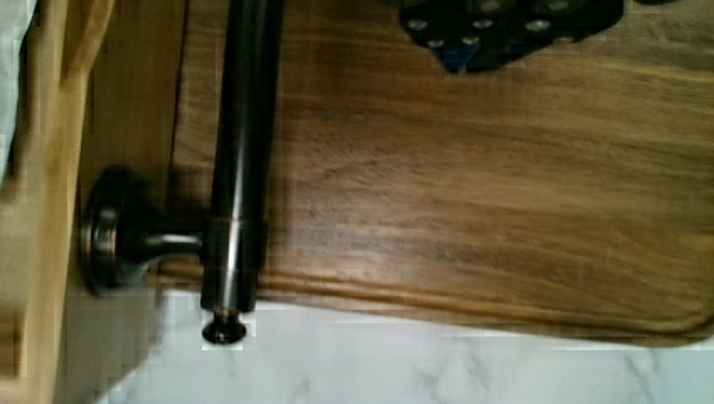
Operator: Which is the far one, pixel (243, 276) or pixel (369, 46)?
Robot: Pixel (369, 46).
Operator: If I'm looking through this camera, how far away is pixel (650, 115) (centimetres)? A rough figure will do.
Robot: 28 cm.
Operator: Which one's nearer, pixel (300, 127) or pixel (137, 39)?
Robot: Pixel (137, 39).
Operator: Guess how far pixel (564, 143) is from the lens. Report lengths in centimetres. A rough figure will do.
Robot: 28 cm.
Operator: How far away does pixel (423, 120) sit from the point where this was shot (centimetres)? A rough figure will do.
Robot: 28 cm.
